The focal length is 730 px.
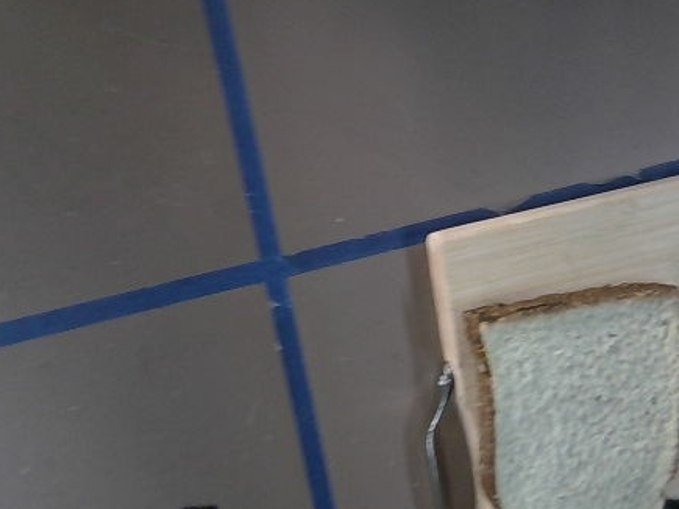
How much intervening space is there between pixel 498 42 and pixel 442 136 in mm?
50

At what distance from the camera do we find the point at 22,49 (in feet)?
0.967

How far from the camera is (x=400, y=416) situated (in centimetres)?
34.9

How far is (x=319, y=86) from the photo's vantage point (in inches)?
12.51

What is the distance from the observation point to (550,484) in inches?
13.24

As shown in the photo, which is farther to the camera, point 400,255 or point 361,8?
point 400,255

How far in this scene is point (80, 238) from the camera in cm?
30.9

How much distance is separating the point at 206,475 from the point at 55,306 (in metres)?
0.100

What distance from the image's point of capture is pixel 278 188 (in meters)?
0.321

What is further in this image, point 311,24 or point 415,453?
point 415,453

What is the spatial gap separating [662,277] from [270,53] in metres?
0.214

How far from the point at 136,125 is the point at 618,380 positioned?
0.803ft

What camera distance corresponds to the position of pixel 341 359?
33.8 centimetres

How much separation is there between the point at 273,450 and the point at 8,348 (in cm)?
12.2

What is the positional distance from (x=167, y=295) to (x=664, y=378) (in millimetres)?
234

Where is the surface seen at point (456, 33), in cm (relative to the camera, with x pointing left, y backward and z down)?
(-5.3, -32.6, -10.0)

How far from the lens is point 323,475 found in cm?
34.5

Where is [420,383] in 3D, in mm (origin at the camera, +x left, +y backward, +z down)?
(-39, -348, 62)

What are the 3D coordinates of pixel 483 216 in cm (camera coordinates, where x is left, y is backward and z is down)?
(-6.8, -34.1, -1.8)

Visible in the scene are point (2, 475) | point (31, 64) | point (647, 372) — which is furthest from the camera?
point (647, 372)

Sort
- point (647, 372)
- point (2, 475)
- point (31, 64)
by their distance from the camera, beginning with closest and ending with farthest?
point (31, 64) < point (2, 475) < point (647, 372)

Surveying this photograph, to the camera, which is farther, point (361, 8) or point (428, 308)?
point (428, 308)

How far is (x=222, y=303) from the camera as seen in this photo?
1.063 feet
